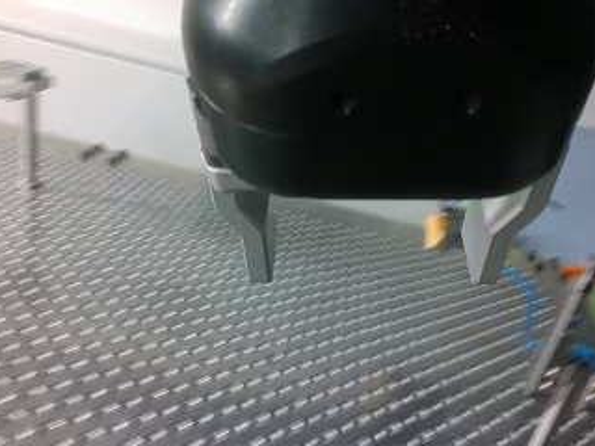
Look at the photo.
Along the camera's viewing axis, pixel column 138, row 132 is 112.6 cm out.
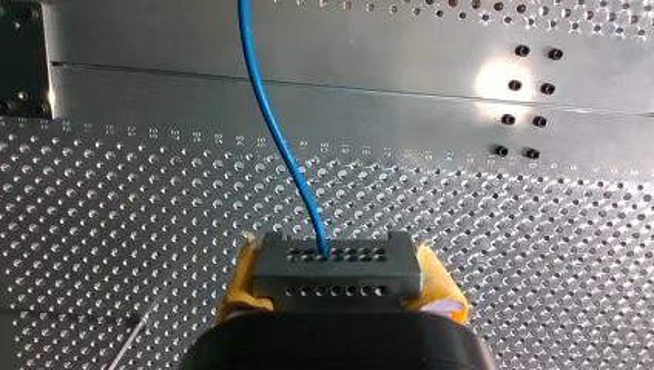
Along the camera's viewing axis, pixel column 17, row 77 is 41.3 cm out.
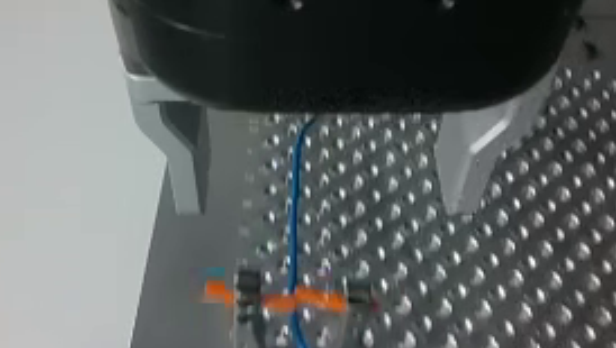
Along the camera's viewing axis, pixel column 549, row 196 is 40.6 cm out.
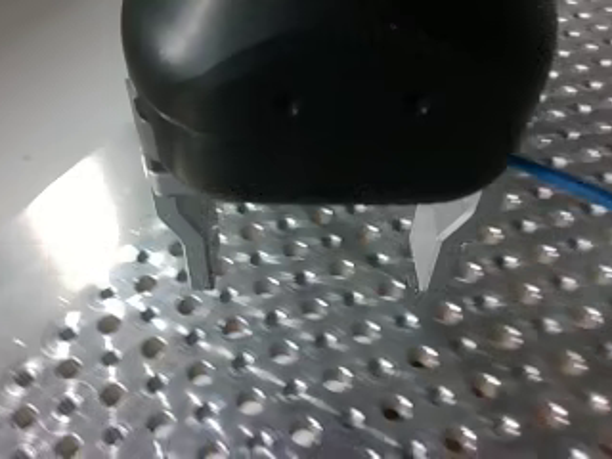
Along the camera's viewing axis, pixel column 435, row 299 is 20.3 cm out.
